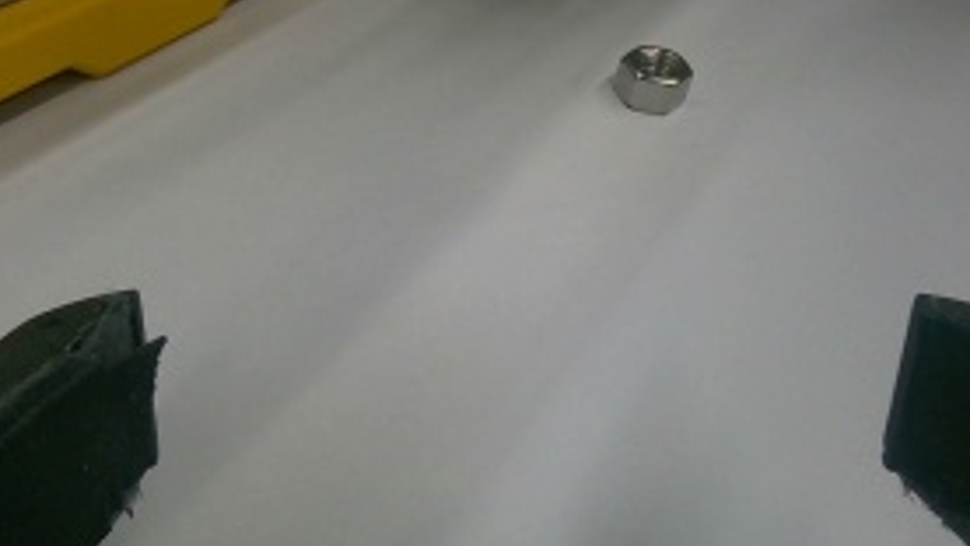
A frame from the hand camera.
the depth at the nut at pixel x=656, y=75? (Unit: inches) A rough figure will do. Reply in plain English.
Approximately 10 in.
